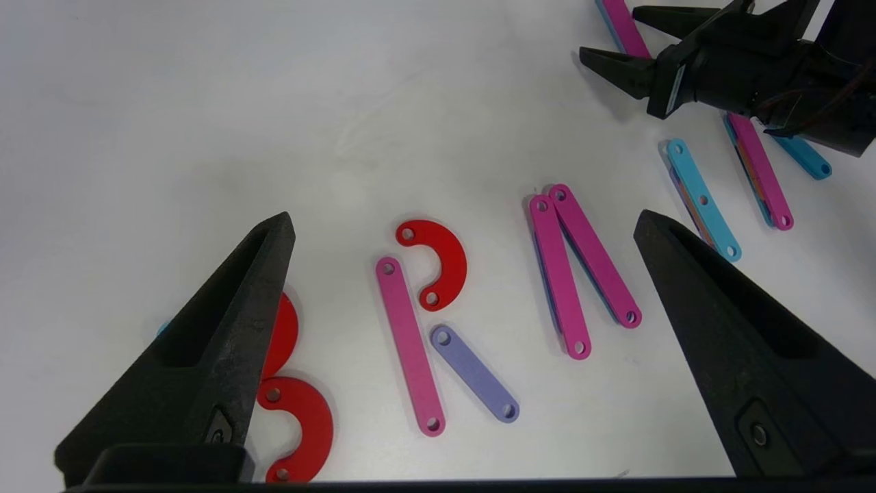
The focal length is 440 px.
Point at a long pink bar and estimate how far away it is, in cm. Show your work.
Location: (582, 235)
Edges: (554, 186), (634, 326)
Size in the image = sqrt((634 - 554)^2 + (326 - 186)^2) = 161 px
True size ≈ 13.0 cm
Depth = focal length * true size / size in the image = 440 * 13.0 / 161 = 35.5 cm
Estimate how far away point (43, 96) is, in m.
0.292
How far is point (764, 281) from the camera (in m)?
0.399
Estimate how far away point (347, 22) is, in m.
0.352
